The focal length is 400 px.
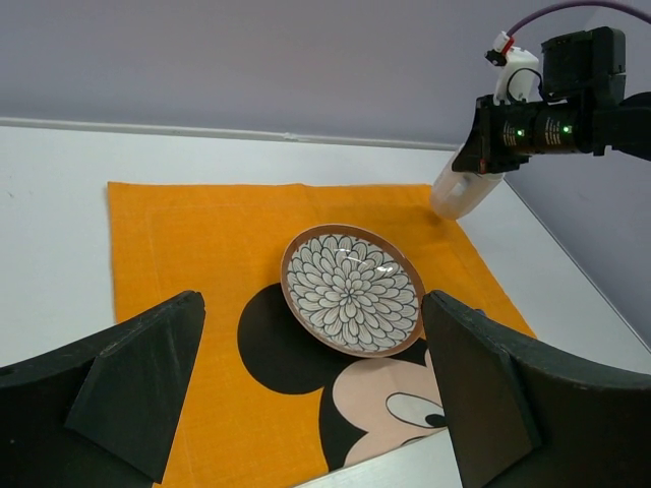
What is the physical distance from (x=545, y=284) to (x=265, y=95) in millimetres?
597

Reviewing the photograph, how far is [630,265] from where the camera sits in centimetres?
75.4

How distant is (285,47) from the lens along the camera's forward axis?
2.059 ft

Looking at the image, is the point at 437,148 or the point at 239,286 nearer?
the point at 239,286

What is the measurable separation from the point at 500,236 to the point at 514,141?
0.324 meters

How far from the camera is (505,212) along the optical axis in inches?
32.38

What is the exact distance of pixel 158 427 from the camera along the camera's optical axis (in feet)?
0.356

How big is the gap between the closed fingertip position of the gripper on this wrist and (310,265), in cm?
39.6

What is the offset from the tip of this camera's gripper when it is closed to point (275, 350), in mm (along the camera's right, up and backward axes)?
(-56, -100, -310)

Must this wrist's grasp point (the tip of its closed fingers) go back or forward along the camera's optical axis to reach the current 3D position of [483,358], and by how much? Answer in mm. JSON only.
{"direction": "back", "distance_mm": 58}

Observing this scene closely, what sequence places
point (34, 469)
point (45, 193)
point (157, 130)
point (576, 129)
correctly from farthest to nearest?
point (157, 130) → point (45, 193) → point (576, 129) → point (34, 469)

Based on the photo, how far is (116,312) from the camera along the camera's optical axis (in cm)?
42.6

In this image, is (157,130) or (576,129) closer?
(576,129)

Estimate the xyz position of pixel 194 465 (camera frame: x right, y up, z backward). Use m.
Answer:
(-0.122, -0.197, -0.361)

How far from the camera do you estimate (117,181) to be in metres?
0.544

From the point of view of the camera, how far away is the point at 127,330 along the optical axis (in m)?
0.100

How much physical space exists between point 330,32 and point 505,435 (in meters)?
0.674

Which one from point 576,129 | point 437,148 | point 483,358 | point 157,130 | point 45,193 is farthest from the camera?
point 437,148

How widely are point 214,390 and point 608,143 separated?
46.4 cm

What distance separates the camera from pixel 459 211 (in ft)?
2.115

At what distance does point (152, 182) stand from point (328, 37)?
0.360 m

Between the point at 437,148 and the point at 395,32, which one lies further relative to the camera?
the point at 437,148

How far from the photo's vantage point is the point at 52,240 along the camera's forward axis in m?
0.456

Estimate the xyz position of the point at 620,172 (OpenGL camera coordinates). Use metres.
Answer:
(0.563, 0.149, -0.758)

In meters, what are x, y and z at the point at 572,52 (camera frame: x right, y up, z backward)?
(0.245, 0.199, -0.396)

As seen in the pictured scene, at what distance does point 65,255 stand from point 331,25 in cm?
50.4

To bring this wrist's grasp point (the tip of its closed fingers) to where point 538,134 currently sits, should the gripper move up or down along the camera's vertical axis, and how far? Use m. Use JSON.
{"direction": "up", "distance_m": 0.145}
